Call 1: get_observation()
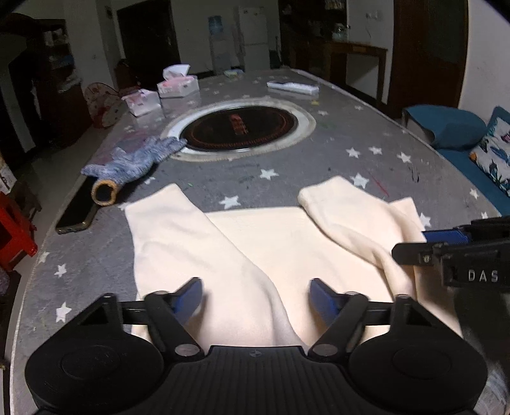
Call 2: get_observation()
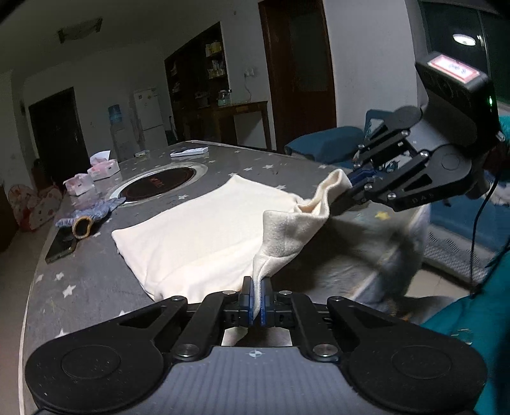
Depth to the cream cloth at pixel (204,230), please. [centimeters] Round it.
approximately 33 centimeters

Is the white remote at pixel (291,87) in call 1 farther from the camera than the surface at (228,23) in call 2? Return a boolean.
false

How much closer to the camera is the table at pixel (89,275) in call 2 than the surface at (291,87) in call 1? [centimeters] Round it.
30 centimeters

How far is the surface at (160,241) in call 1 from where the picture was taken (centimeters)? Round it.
approximately 22 centimeters

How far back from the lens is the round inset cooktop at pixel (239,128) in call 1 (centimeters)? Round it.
approximately 43 centimeters

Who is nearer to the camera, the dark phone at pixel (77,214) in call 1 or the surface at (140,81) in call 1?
the dark phone at pixel (77,214) in call 1

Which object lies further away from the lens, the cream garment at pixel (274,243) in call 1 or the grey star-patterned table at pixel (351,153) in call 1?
the grey star-patterned table

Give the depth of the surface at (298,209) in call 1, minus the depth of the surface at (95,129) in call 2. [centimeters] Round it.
-343 centimeters

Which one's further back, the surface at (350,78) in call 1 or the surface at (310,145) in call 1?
the surface at (350,78) in call 1

